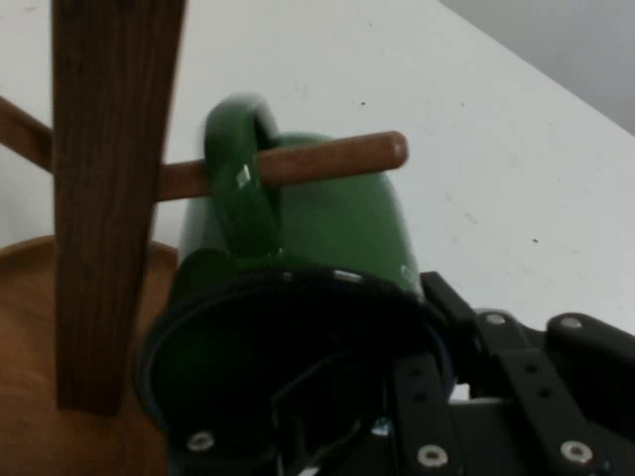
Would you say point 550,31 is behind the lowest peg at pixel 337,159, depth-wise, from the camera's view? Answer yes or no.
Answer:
yes
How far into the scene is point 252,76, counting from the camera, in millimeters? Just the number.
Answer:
378
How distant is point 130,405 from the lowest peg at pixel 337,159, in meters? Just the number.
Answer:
0.132
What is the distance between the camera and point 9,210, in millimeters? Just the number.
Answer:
259
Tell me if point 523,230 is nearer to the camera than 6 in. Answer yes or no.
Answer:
no
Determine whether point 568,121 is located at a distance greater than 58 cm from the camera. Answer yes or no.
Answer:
no
